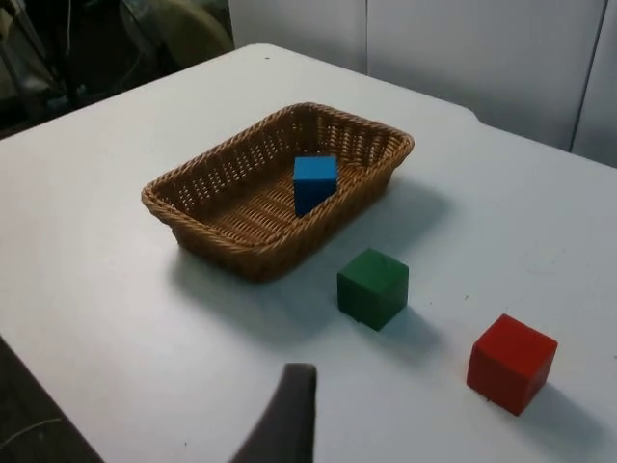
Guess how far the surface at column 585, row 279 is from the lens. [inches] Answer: Roughly 23.9 in from the viewpoint.
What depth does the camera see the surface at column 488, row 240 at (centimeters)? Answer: Its depth is about 66.4 cm.
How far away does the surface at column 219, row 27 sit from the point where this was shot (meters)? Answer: Roughly 2.429 m.
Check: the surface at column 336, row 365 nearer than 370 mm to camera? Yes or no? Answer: no
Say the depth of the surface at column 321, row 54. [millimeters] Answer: I'd estimate 1176 mm.
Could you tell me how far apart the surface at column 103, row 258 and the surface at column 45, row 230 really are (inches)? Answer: Estimated: 4.1 in.
